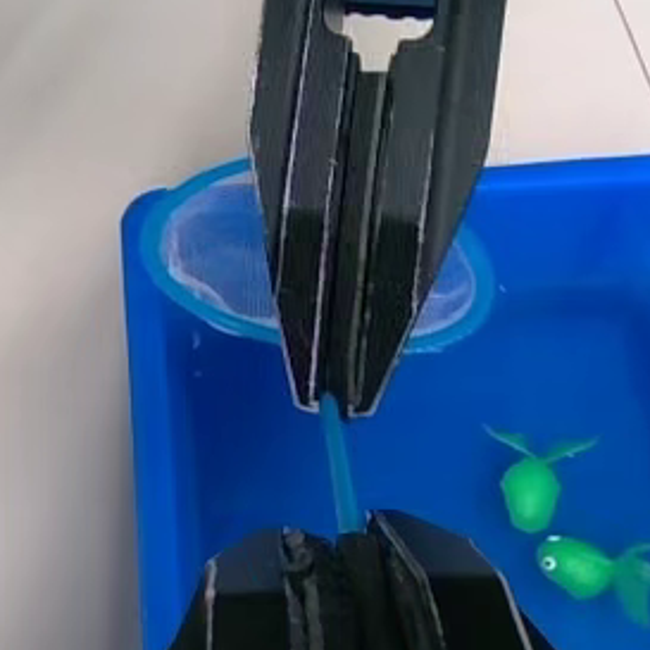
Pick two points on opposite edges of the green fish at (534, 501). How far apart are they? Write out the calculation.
Real size: about 2.4 cm
Edges: (532, 533), (539, 454)
Size in pixels = sqrt((539 - 532)^2 + (533 - 454)^2) = 79 px
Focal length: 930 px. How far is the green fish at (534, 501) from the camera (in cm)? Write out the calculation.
Depth = focal length * real size / size in pixels = 930 * 2.4 / 79 = 28.3 cm
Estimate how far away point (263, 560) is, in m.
0.078
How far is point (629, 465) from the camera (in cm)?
28.5
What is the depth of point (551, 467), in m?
0.281
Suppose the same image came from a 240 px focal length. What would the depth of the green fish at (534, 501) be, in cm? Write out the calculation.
Depth = focal length * real size / size in pixels = 240 * 2.4 / 79 = 7.3 cm
